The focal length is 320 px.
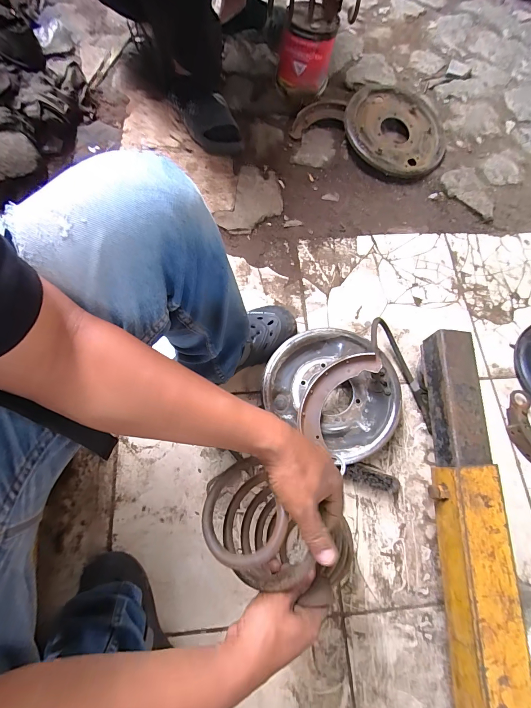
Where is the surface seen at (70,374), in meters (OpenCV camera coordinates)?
(-0.153, 0.016, 0.253)

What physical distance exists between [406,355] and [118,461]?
0.642 m

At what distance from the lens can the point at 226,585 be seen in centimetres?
55.8

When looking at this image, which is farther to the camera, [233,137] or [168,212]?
[233,137]

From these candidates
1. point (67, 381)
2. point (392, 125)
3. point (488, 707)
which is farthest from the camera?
point (392, 125)

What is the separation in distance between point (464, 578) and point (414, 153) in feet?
3.203

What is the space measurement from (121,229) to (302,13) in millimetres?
996

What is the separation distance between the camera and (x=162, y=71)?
0.912 m

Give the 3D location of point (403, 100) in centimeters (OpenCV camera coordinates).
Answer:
(38.3, -70.7, 89.6)

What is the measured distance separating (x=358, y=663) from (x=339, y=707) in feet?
0.211

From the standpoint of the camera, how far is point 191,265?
31.2cm

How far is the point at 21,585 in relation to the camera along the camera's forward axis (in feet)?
1.019

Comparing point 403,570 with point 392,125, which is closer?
point 403,570

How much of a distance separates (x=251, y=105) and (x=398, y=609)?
4.236ft

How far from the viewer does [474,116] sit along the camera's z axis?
3.183 ft

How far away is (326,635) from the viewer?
1.784 ft

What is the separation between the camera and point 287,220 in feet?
2.737

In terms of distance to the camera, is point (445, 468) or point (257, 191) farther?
point (257, 191)

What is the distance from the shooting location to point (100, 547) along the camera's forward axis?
0.564m

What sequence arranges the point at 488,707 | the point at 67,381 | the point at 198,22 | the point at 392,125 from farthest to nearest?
the point at 392,125
the point at 198,22
the point at 488,707
the point at 67,381

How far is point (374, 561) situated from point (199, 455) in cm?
37.4

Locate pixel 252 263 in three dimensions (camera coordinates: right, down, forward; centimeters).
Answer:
(-3.3, -22.6, 80.5)

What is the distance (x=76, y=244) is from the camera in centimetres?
24.9
